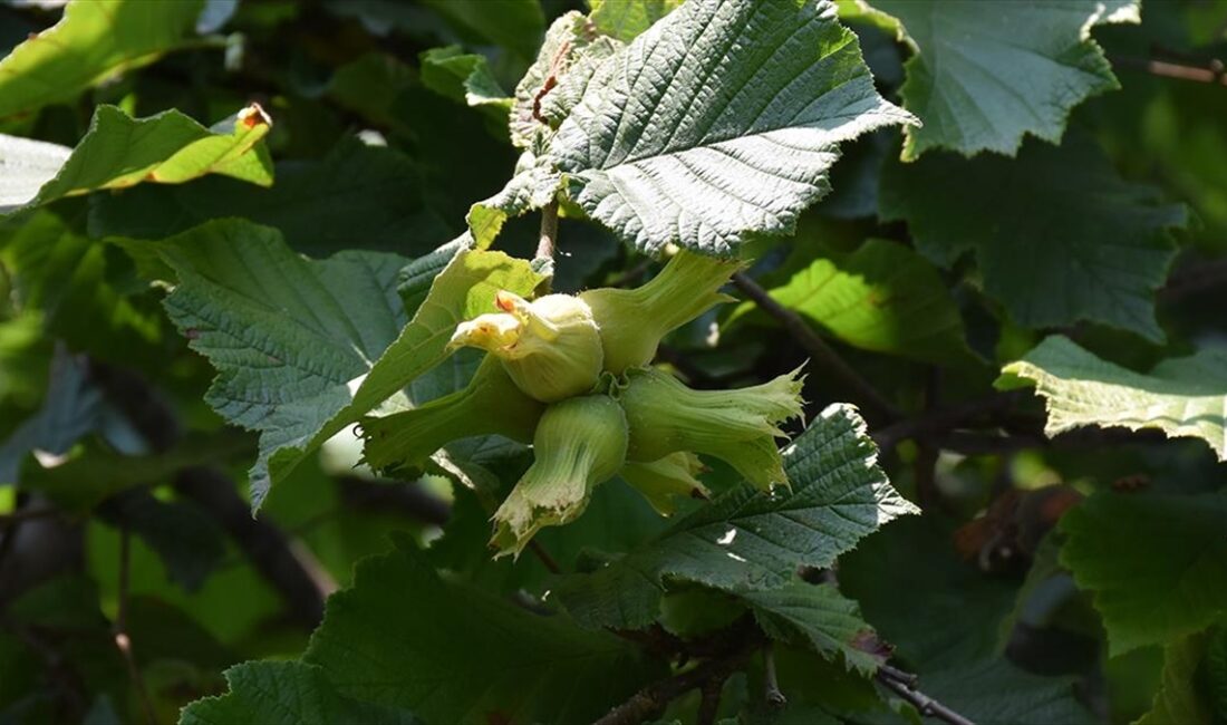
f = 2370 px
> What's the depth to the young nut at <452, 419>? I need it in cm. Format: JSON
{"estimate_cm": 51.2}
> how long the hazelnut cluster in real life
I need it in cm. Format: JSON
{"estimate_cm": 9.1}
